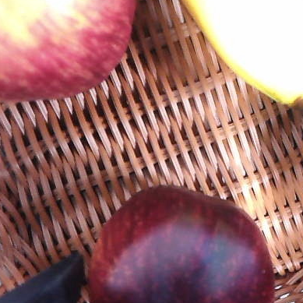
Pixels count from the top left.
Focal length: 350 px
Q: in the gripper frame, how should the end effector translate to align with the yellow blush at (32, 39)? Left 1.7 in, up 2.8 in.
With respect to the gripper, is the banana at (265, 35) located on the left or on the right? Right.
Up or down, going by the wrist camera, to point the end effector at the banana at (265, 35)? Up.
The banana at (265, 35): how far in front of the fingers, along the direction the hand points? 0.6 in.
